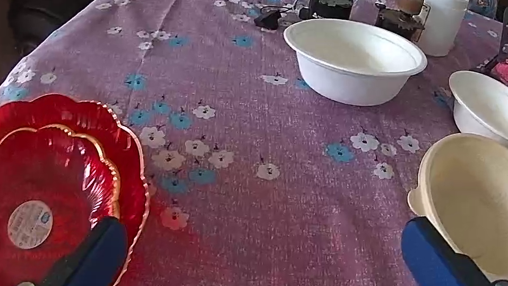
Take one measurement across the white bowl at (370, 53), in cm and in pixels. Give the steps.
True size ≈ 11.2 cm
Edge pixels: (291, 47), (409, 77)
Size in the image = √((409 − 291)² + (77 − 47)²) = 122 px
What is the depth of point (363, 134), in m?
0.308
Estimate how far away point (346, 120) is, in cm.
32.0
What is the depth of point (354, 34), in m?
0.382
